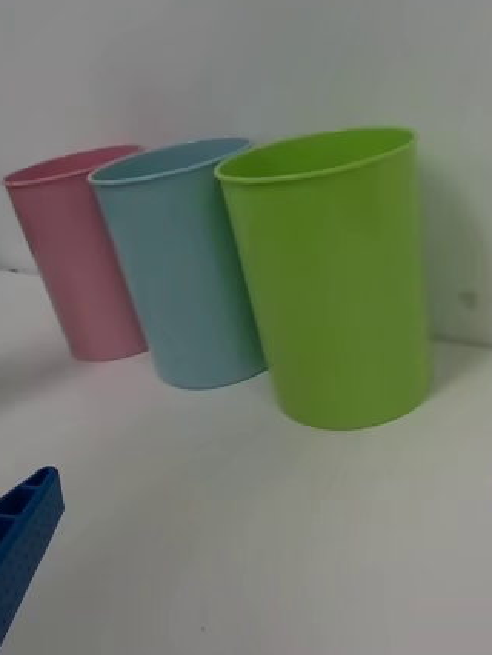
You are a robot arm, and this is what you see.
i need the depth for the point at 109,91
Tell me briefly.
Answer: The camera is separated from the point at 109,91 by 74.4 centimetres.
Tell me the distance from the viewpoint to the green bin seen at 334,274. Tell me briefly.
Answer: From the viewpoint of this photo, the green bin seen at 334,274 is 44.6 centimetres away.
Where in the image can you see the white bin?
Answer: The camera can't see the white bin from here.
